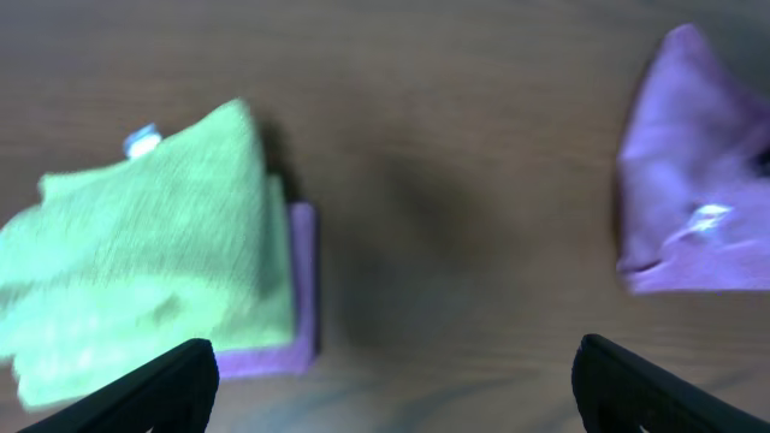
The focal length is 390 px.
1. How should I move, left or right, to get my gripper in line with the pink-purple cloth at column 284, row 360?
left
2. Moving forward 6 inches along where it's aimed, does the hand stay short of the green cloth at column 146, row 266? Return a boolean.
False
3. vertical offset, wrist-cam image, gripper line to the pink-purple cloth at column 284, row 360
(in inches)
down: 4.8
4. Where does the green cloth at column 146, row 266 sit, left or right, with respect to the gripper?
left
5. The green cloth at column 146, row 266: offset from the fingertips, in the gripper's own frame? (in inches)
left: 4.8, then down: 1.5, then forward: 3.7
